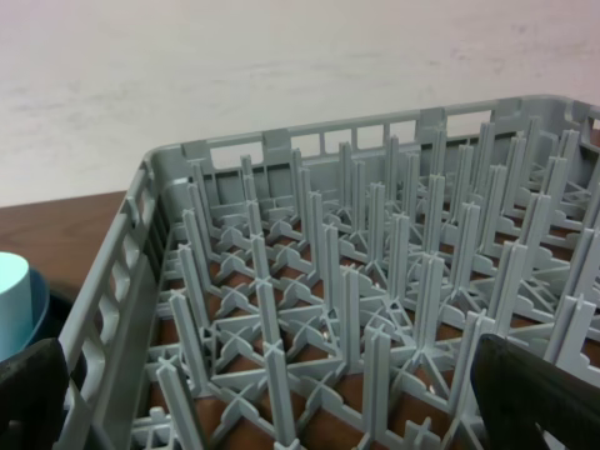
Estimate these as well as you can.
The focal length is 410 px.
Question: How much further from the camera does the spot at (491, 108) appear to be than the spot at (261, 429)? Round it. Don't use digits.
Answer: nine inches

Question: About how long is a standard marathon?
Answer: About 42 kilometres

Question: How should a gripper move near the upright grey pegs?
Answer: Move slowly and come in from above so the fingers don't catch on or bend the pegs.

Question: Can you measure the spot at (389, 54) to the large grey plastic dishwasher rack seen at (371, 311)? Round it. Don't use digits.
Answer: fifteen inches

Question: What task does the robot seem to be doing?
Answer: Loading or unloading a rack

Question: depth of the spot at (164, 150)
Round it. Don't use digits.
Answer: seventeen inches

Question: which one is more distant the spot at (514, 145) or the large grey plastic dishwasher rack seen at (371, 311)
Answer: the spot at (514, 145)

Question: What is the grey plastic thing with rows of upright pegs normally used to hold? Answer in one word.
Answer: Dishes

